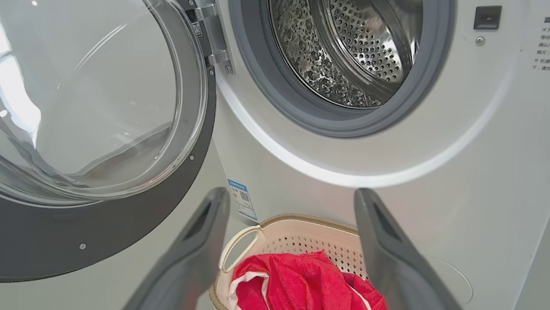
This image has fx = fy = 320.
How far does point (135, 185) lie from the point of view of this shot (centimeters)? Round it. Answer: 43 cm
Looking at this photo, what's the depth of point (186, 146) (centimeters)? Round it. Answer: 50 cm
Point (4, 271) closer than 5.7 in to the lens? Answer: nope
